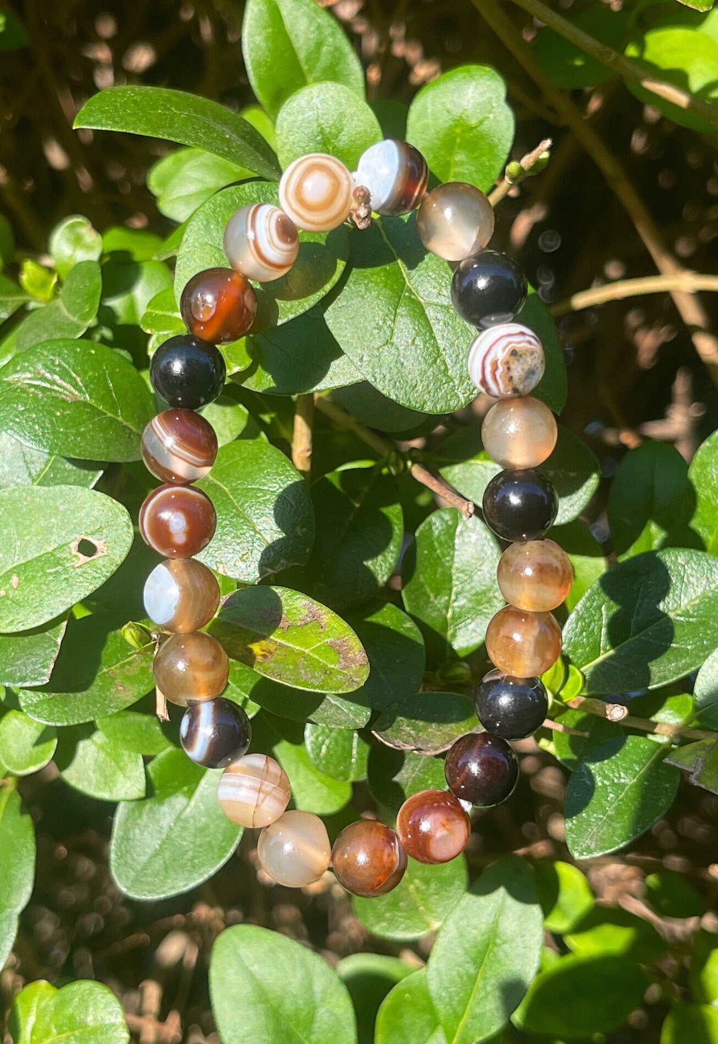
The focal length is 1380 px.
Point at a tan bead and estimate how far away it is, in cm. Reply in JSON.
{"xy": [294, 849], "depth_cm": 14.8}
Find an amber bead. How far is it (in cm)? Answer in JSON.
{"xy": [535, 575], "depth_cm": 14.4}
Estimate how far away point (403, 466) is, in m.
0.169
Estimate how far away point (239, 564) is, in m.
0.145
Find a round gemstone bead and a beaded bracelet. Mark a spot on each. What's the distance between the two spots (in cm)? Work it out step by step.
Round gemstone bead: at (190, 668), depth: about 14.1 cm
Beaded bracelet: at (505, 511), depth: about 14.4 cm
Offset in the image plane: about 3.6 cm
Depth offset = 14.4 - 14.1 = 0.3 cm
Distance = sqrt(offset in the image plane^2 + depth offset^2) = sqrt(3.6^2 + 0.3^2) = 3.6 cm
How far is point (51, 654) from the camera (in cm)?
14.5
